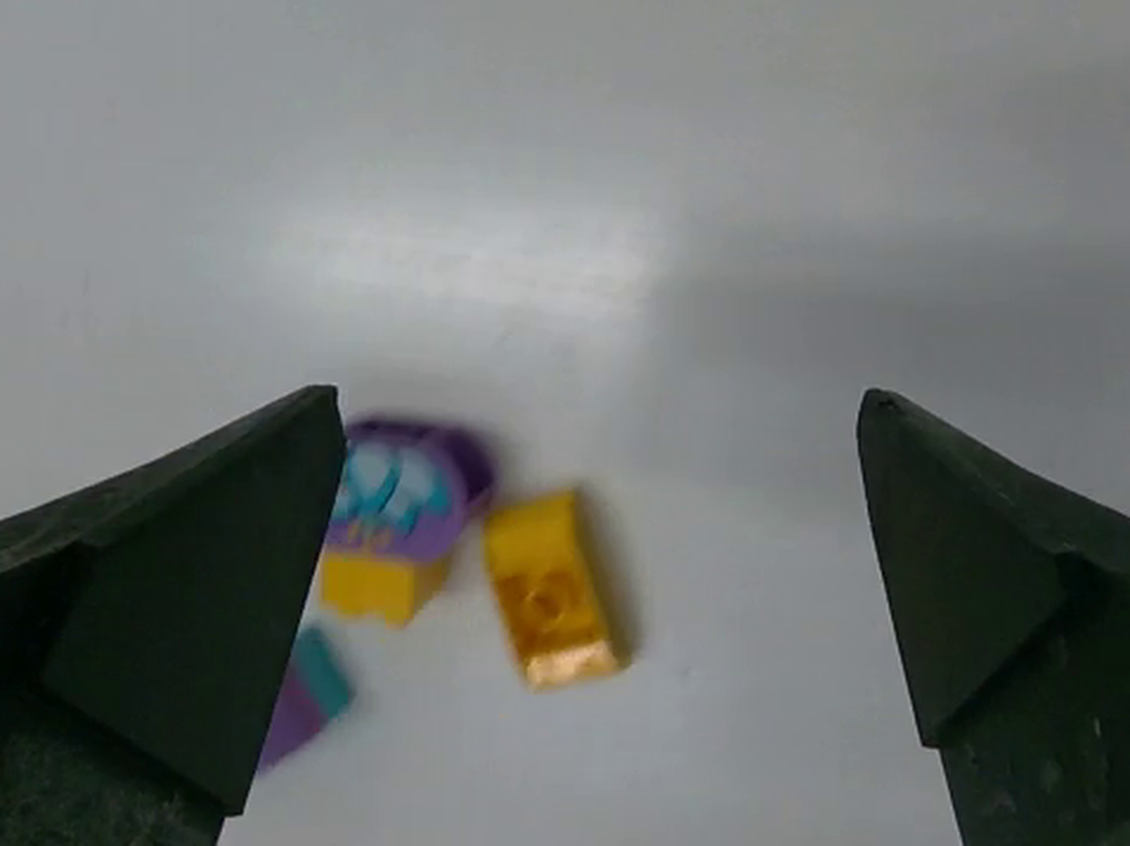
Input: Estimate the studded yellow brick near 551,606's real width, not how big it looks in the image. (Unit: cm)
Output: 3.3 cm
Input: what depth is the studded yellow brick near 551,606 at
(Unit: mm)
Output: 298 mm
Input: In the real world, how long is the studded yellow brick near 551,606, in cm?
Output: 5.9 cm
